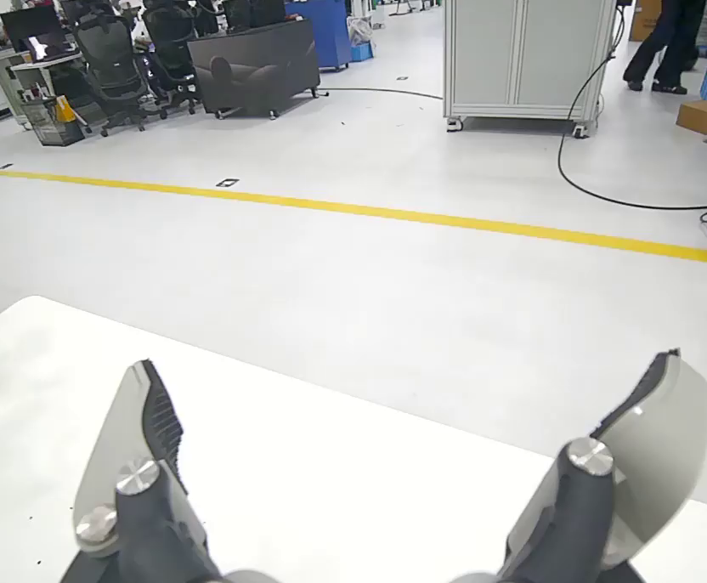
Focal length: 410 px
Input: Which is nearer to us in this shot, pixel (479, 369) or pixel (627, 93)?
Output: Pixel (479, 369).
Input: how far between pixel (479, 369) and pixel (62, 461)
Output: 3.3 feet.
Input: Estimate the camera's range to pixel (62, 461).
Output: 1.4 feet.
